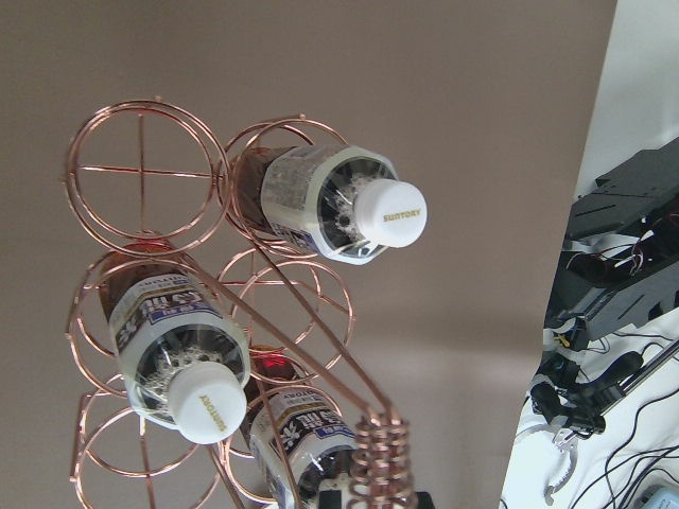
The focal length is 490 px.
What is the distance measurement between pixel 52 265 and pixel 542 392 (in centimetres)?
72.3

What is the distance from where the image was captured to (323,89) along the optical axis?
547 mm

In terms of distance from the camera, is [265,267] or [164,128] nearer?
[164,128]

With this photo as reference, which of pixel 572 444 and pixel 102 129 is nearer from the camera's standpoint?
pixel 102 129

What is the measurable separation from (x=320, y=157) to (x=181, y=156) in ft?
0.905

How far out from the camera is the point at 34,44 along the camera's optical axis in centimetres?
45.8

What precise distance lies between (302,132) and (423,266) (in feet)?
0.729

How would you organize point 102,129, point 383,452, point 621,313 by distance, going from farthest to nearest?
point 621,313
point 102,129
point 383,452

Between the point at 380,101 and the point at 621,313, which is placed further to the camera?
the point at 621,313

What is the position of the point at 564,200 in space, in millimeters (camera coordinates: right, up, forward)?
(305, 77, 668)

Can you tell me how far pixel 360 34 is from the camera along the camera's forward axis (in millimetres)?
550

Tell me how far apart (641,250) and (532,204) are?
0.161 meters

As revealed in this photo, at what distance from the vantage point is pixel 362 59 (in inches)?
21.86

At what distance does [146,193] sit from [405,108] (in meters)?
0.305

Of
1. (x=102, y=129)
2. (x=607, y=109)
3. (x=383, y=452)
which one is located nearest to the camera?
(x=383, y=452)

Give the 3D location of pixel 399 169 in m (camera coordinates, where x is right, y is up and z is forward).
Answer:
(0.071, 0.105, 0.589)

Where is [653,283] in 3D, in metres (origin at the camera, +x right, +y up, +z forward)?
(0.422, -0.036, 0.664)

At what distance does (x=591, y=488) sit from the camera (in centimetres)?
91.6

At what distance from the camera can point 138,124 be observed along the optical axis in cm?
49.6

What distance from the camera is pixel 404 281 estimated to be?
614mm

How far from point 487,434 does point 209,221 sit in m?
0.475

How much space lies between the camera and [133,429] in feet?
1.773

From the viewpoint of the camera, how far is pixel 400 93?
1.886 ft
